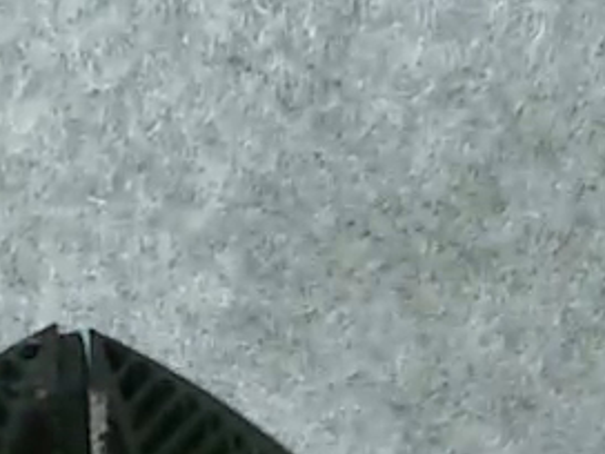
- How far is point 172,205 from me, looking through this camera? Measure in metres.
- Somewhere near 0.161 m.
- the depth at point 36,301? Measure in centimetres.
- 15.8 cm from the camera.
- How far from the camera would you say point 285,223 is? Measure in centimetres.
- Approximately 16.6 cm.
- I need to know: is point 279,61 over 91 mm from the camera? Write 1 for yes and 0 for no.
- 1
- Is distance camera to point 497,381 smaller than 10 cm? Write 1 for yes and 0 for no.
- 0
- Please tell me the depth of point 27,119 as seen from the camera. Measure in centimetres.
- I'd say 15.3 cm.
